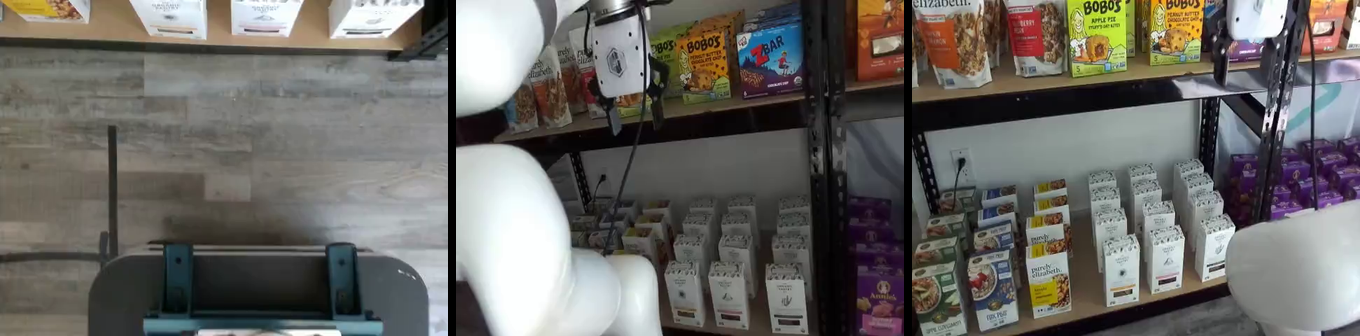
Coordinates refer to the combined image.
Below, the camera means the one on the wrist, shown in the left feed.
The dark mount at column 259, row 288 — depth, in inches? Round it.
25 inches
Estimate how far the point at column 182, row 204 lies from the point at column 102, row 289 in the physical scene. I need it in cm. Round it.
33 centimetres
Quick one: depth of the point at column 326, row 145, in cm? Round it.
95 centimetres
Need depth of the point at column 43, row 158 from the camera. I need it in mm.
963 millimetres
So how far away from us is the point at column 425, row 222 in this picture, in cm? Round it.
95 centimetres
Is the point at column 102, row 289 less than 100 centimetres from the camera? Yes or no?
yes
